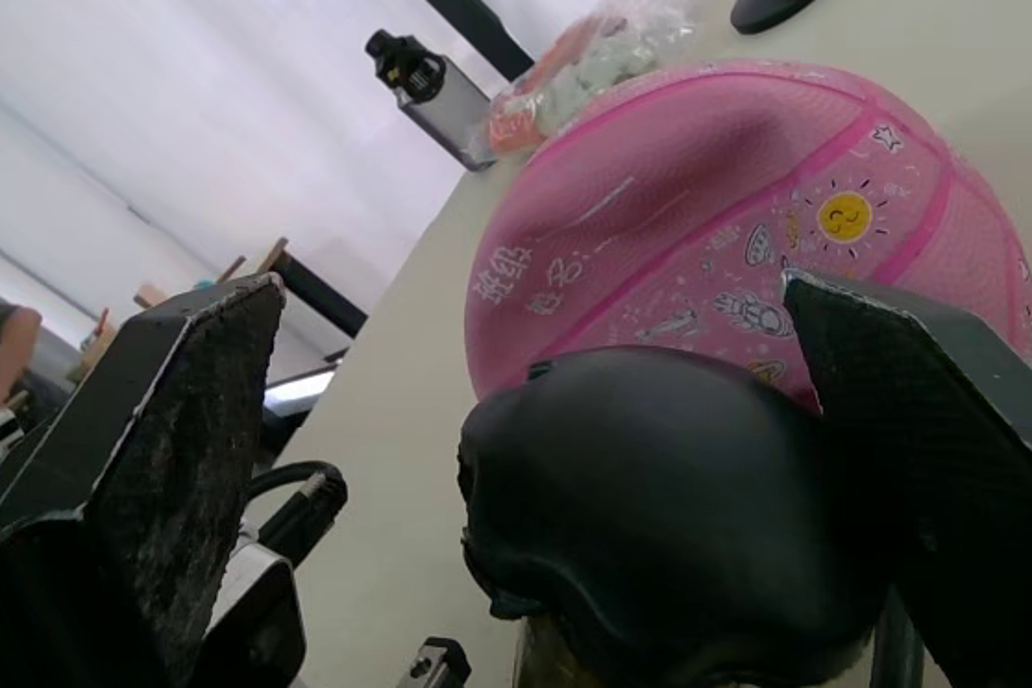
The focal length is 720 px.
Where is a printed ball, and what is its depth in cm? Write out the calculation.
Pixel: (651, 226)
Edge pixels: (489, 226), (1016, 238)
Apparent span = √((1016 − 489)² + (238 − 226)²) = 527 px
True span ≈ 15.8 cm
Distance = focal length × true span ÷ apparent span = 720 × 15.8 ÷ 527 = 21.6 cm
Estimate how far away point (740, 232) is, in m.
0.22
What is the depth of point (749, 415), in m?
0.08
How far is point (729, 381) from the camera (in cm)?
8.3
